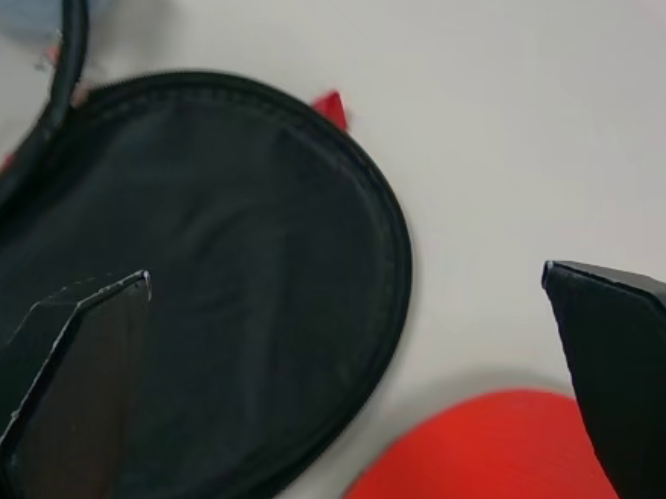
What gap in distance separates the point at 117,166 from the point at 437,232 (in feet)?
0.481

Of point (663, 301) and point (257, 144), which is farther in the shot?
point (257, 144)

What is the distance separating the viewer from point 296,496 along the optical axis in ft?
0.721

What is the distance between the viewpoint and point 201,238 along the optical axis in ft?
0.815

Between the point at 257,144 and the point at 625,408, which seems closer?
the point at 625,408

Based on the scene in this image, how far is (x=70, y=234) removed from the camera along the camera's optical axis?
23.5 centimetres

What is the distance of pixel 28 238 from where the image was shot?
23.0cm

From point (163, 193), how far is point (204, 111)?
0.153 feet

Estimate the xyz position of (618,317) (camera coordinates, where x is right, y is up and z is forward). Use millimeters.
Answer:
(39, -9, 86)

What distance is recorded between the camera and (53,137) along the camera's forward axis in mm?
241

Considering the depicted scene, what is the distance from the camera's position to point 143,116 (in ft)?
0.867

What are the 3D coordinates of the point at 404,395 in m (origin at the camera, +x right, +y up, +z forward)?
(0.028, -0.057, 0.243)

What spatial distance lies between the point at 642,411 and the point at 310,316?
173 millimetres

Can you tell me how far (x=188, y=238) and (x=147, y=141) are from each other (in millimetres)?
51

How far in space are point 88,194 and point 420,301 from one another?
14.8 cm

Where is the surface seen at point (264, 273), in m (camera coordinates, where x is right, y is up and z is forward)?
(-0.029, -0.010, 0.249)

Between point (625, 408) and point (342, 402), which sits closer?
point (625, 408)

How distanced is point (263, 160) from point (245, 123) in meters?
0.020

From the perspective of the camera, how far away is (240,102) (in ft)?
0.912

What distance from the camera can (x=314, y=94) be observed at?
29.9cm

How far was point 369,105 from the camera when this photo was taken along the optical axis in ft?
1.003
